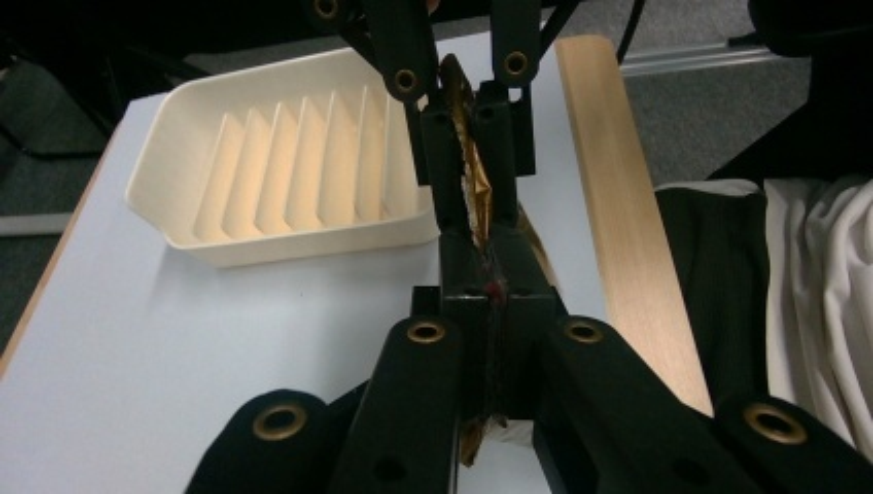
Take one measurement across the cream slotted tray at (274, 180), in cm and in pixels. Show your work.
Real size ~ 16.0 cm
Opposite edges: (253, 70), (290, 258)
Size in pixels = sqrt((290 - 253)**2 + (258 - 70)**2) = 192 px
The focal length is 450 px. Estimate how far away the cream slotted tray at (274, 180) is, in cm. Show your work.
Depth = focal length * real size / size in pixels = 450 * 16.0 / 192 = 37.5 cm
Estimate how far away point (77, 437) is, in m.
0.336
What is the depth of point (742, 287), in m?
0.322
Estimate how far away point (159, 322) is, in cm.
37.5
